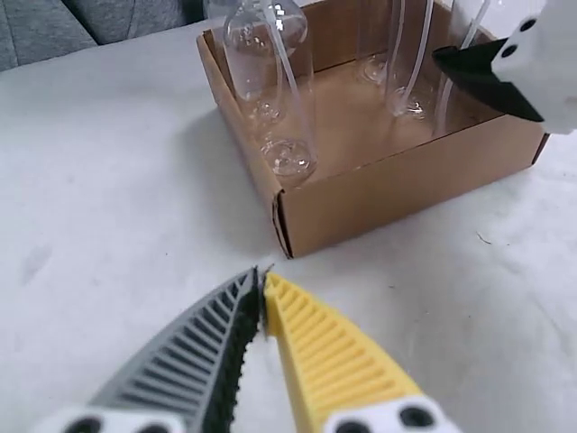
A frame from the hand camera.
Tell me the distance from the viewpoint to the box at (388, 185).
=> 24.1 centimeters.
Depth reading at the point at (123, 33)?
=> 45.5 centimeters.
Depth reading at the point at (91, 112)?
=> 38.8 centimeters.
